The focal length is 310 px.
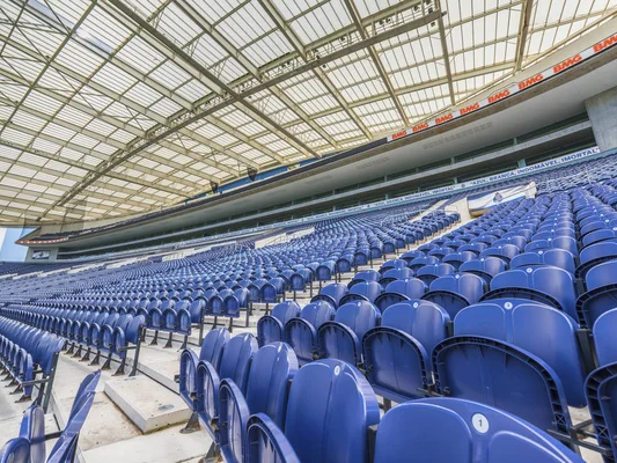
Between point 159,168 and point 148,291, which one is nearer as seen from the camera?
point 148,291

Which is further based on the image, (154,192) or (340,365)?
(154,192)

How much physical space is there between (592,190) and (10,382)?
12.3 m

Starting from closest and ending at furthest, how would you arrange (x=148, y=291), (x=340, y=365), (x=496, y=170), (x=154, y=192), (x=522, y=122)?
(x=340, y=365), (x=148, y=291), (x=522, y=122), (x=496, y=170), (x=154, y=192)

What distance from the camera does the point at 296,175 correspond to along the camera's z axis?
804 inches

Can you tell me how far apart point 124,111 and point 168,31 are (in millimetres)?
6150

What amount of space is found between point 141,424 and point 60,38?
14.3 m

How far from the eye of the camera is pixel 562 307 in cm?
188

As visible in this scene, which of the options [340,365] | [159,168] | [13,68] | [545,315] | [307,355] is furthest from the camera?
[159,168]

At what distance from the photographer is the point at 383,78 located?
533 inches

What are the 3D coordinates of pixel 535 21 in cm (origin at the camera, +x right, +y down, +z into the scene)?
(818, -760, 1171)

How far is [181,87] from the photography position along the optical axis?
45.3ft

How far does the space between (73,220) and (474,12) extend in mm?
40223

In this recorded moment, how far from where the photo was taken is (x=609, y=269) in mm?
2148

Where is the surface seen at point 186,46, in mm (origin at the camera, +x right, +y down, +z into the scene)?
(-4534, -6857, 11546)

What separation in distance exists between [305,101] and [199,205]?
13986 millimetres

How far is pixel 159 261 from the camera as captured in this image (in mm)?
20539

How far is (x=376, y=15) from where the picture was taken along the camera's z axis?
423 inches

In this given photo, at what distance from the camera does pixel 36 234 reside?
35.1 meters

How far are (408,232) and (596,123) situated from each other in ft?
37.0

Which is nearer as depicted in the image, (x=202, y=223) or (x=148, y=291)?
(x=148, y=291)

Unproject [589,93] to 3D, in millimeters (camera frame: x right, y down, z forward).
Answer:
(11480, -5658, 13322)

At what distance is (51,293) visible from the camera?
12.3 m
